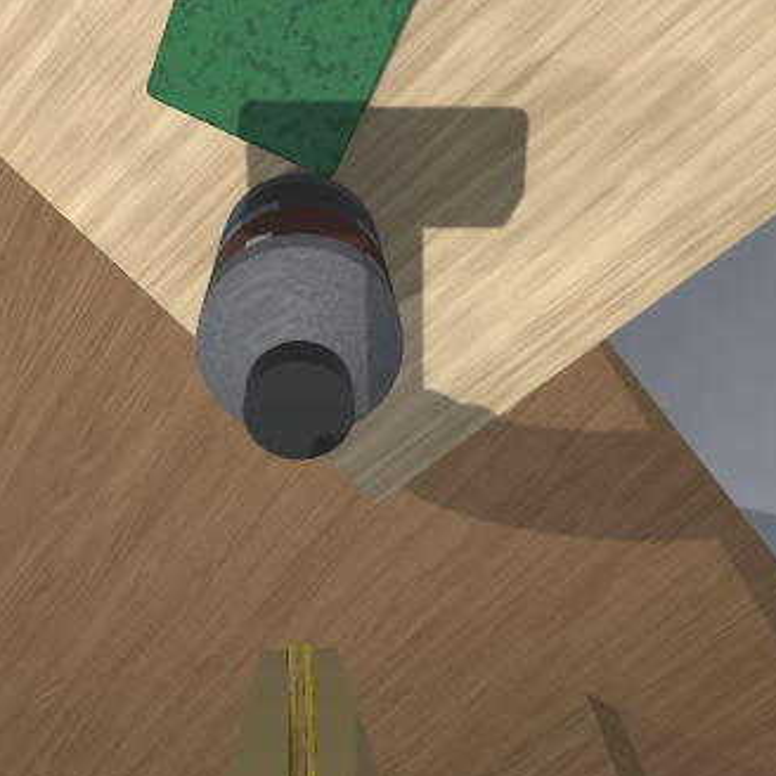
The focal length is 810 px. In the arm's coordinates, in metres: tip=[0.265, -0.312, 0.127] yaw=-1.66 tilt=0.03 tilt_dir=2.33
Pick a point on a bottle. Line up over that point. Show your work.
Bottle: at (299, 315)
Where the gripper would land: (301, 282)
Error right in the picture: about 0.000 m
Error up in the picture: about -0.007 m
Picture right, in the arm's axes = (cos(yaw), sin(yaw)) = (cos(-1.66), sin(-1.66)) = (-0.089, -0.996)
Picture up, in the arm's axes = (-sin(yaw), cos(yaw)) = (0.996, -0.089)
Move = error right * picture right + error up * picture up = 0.000 * (-0.089, -0.996) + (-0.007) * (0.996, -0.089) = (-0.007, 0.001) m
New position = tip + move = (0.265, -0.312) + (-0.007, 0.001) = (0.258, -0.311) m
Distance to move = sqrt((-0.007)^2 + 0.001^2) = 0.007 m
Lined up already (within 0.02 m)? 0.007 < 0.02, so yes
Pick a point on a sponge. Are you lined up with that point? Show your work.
Sponge: at (296, 8)
Where the gripper would land: (301, 282)
Error right in the picture: about -0.001 m
Error up in the picture: about 0.064 m
Picture right, in the arm's axes = (cos(yaw), sin(yaw)) = (cos(-1.66), sin(-1.66)) = (-0.089, -0.996)
Picture up, in the arm's axes = (-sin(yaw), cos(yaw)) = (0.996, -0.089)
Move = error right * picture right + error up * picture up = -0.001 * (-0.089, -0.996) + 0.064 * (0.996, -0.089) = (0.064, -0.005) m
New position = tip + move = (0.265, -0.312) + (0.064, -0.005) = (0.329, -0.317) m
Distance to move = sqrt(0.064^2 + (-0.005)^2) = 0.064 m
Lined up (within 0.02 m)? 0.064 >= 0.02, so no
